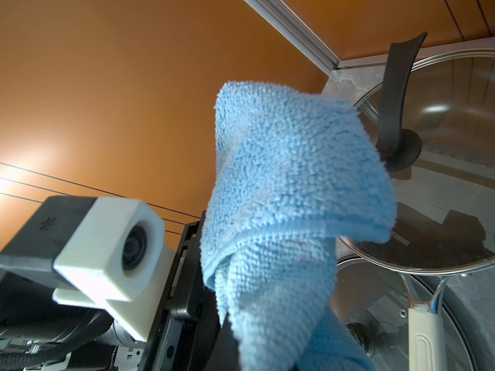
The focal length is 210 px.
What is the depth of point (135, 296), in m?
0.09
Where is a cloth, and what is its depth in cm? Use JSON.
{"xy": [302, 189], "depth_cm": 6.1}
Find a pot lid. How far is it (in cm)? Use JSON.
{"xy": [475, 189], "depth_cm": 28.4}
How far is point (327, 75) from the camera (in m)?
0.71
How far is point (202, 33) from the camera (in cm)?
54.7
